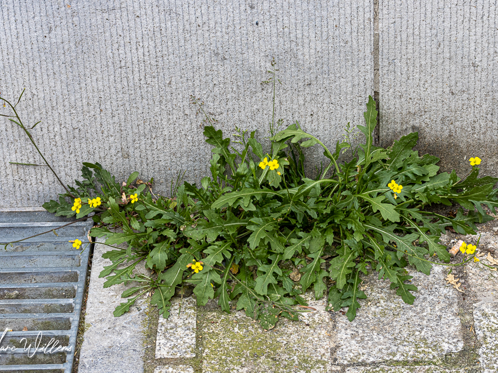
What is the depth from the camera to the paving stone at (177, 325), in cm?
219.5
